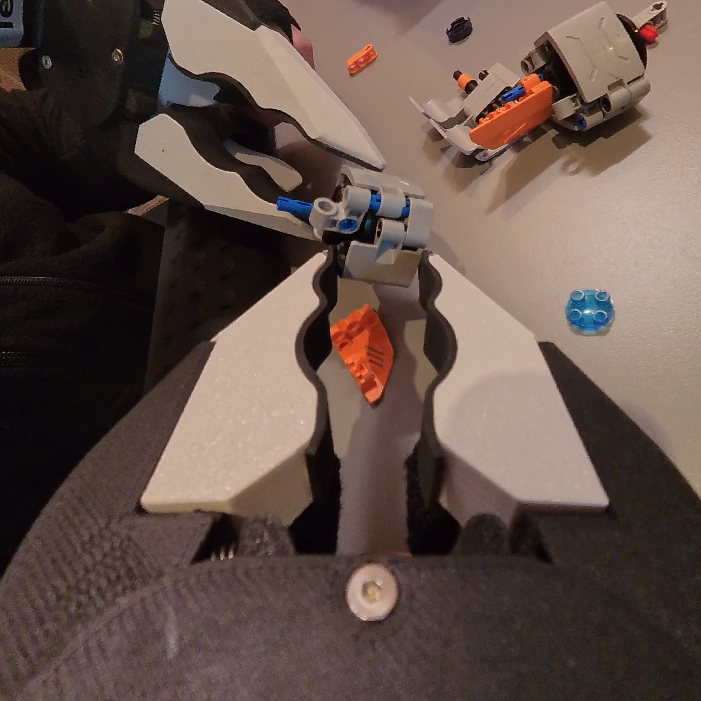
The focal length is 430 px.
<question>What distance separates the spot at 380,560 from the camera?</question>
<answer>57 mm</answer>
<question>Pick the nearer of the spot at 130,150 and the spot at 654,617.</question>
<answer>the spot at 654,617</answer>
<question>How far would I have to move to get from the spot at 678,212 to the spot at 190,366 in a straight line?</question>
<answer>168 mm</answer>
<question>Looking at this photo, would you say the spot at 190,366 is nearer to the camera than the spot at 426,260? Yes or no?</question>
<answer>yes</answer>
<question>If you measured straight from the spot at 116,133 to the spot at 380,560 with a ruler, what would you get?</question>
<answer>209 mm</answer>
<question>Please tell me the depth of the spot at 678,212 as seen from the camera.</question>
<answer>142 mm</answer>
